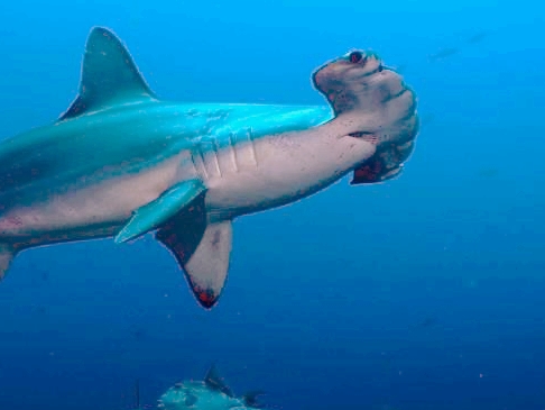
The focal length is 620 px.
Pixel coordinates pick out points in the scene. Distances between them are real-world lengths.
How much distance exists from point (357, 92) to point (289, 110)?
639 mm

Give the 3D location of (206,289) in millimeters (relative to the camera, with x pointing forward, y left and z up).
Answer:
(4189, 446, -570)

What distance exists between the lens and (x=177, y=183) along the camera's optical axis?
3746mm

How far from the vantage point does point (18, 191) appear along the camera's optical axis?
4161mm

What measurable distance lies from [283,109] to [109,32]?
1649 millimetres

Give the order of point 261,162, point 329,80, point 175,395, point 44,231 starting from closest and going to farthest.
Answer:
point 329,80 < point 261,162 < point 44,231 < point 175,395

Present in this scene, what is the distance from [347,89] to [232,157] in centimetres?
89

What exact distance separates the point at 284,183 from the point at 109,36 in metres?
1.94

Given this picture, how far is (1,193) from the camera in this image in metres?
4.21

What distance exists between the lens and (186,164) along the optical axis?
12.3ft

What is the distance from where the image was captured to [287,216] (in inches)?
2870

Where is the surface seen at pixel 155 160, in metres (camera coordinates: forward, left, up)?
(3.79, 0.72, 0.28)

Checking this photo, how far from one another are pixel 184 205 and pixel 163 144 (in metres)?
0.55

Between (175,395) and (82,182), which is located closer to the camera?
(82,182)

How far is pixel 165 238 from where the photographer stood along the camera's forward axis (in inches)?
171

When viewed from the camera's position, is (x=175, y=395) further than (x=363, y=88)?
Yes

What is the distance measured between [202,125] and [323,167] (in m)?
0.84

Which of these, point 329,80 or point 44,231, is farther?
point 44,231

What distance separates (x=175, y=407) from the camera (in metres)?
6.48

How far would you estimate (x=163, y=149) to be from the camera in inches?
150

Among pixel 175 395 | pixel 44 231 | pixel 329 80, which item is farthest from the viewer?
pixel 175 395

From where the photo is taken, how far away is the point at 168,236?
435cm

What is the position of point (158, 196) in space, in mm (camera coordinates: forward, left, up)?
(3803, 704, 57)
